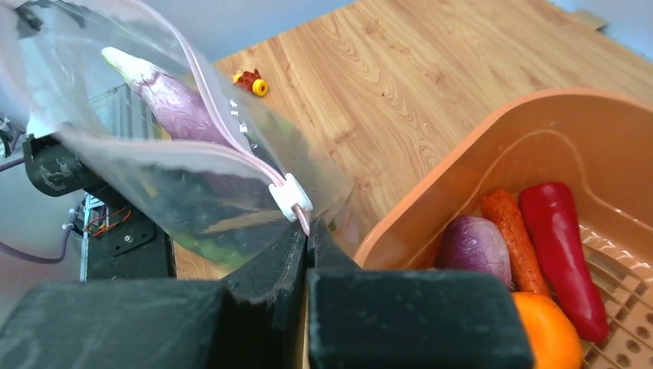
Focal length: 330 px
### Say the depth of point (340,131).
50.4 cm

### What's the range from the camera to point (447,131)?
46.2 cm

### Tell me the distance between the camera and point (452,53).
54.0 cm

### So how far away from us is point (390,317) in this picture?
3.2 cm

### Tell me whether point (168,307) is closer to the camera than point (509,123). Return a boolean.
true

